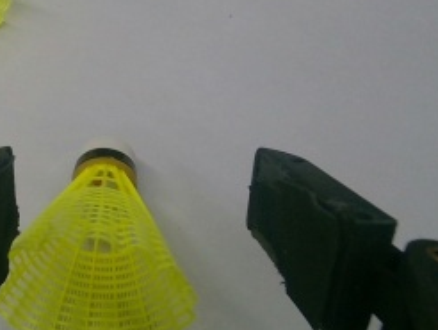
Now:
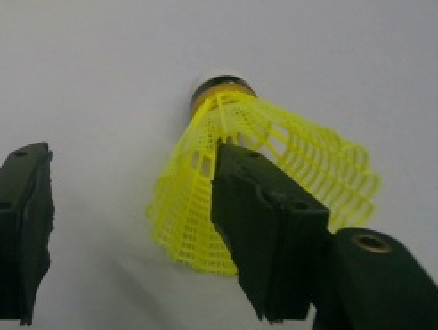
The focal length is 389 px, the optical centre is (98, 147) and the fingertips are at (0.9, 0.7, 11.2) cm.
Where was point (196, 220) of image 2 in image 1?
[74, 298]
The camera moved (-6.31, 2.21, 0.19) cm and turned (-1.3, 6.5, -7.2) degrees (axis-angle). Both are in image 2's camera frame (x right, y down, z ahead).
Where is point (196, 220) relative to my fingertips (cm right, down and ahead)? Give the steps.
Match in image 1: (74, 298)
Lens distortion: small
With the camera's turn undone = (74, 298) rotated by (1.3, -6.5, 7.2) degrees = (11, 283)
Disparity in x = 11 - 196 = -185 px
Pixels from centre = 11 - 98 = -87 px
Depth = (focal length × move right - pixels from centre × move ahead) / disparity = (389 × (-6.31) - (-87) × 0.19) / (-185) = (-2454.59 - (-16.53)) / (-185) = -2438.06 / (-185) = 13.2 cm
Right of the camera = (x - centre x) × depth / focal length = (196 - 98) × 13.2 / 389 = 3.3 cm
Down from the camera = (y - centre y) × depth / focal length = (220 - 147) × 13.2 / 389 = 2.5 cm
Offset = (right, down, depth) - fingertips = (3.3, 2.5, 13.2) - (0.9, 0.7, 11.2) = (2.4, 1.8, 2.0) cm
Would the fingertips close on that exact spot? no
